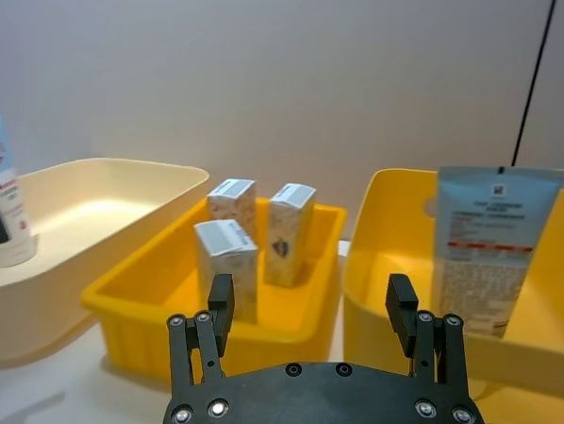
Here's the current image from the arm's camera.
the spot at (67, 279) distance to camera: 31.5 centimetres.
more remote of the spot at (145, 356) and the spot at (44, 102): The spot at (44, 102).
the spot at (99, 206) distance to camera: 61.3 centimetres.
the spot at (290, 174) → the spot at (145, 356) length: 31.1 centimetres.
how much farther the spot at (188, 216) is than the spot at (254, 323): 11.2 centimetres.
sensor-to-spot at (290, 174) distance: 52.2 centimetres.
